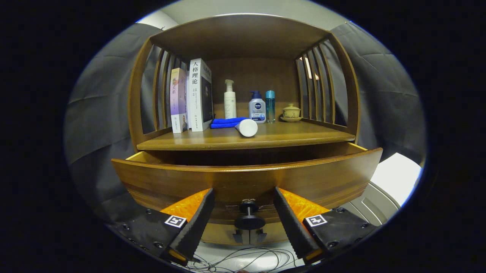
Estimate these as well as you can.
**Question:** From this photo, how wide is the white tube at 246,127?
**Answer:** The white tube at 246,127: about 40 mm.

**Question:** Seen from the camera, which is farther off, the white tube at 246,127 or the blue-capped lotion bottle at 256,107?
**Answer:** I'd go with the blue-capped lotion bottle.

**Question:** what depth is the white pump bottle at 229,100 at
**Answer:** Roughly 427 mm from the viewpoint.

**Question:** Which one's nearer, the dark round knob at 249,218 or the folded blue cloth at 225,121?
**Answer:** The dark round knob, it seems.

